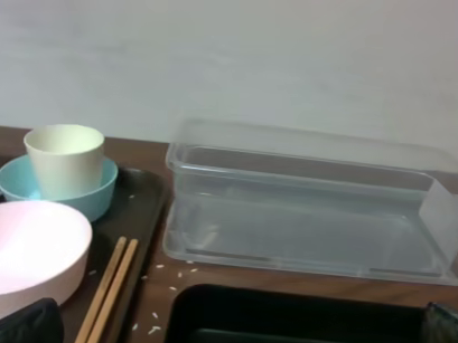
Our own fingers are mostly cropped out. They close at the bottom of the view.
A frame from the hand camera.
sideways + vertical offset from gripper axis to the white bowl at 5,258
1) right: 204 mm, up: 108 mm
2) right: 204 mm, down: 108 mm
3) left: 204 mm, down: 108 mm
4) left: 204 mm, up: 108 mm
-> 3
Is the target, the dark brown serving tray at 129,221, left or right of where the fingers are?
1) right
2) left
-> 2
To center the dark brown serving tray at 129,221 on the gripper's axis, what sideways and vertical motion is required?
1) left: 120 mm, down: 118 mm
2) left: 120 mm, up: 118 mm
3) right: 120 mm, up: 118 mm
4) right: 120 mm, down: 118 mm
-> 1
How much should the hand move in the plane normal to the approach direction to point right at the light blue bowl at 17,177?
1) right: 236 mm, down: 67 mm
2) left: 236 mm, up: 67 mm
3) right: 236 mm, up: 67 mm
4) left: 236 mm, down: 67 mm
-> 4
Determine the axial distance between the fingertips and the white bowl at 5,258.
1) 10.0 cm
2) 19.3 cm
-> 2
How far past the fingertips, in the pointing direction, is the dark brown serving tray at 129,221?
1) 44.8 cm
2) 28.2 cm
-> 2
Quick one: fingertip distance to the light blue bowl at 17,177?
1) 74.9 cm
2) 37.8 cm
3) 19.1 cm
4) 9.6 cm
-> 2
